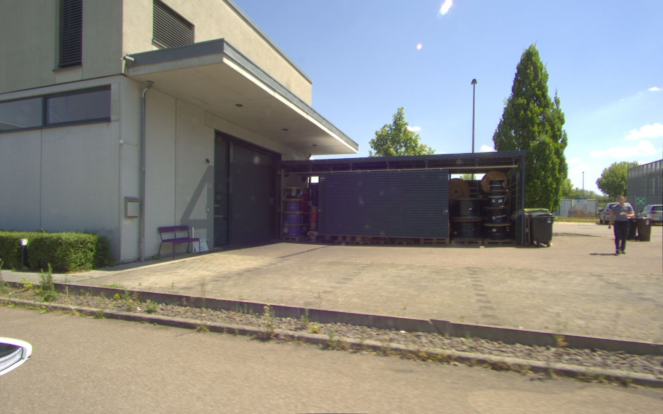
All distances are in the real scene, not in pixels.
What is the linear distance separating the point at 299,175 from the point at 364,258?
976 centimetres

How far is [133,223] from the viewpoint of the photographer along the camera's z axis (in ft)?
29.8

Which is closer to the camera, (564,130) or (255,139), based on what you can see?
(255,139)

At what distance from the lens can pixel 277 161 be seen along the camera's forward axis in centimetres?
1699

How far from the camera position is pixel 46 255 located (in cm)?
788

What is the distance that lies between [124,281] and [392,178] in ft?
34.9

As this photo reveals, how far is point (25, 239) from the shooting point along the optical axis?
8.21 m

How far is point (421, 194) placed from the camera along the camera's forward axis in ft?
46.2

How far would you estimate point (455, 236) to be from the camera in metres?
14.3

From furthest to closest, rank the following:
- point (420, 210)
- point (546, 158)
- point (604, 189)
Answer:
point (604, 189), point (546, 158), point (420, 210)

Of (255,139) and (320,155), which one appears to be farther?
(320,155)

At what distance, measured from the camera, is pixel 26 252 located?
8179 millimetres

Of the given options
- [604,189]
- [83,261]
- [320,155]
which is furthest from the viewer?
[604,189]

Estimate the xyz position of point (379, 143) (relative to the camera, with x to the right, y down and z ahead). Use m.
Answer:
(3.25, -4.59, 23.04)

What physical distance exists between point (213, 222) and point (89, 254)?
14.6 ft

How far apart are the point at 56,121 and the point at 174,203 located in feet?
14.5

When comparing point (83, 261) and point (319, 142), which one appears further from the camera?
point (319, 142)

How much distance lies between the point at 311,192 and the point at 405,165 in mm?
5367

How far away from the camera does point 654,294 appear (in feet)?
18.9

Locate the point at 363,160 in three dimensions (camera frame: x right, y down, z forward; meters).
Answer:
(1.37, -2.22, 14.92)

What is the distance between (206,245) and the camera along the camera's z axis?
1164cm

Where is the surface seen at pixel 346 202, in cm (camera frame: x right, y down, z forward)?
(64, -48, 1521)

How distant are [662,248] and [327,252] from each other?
11572 millimetres
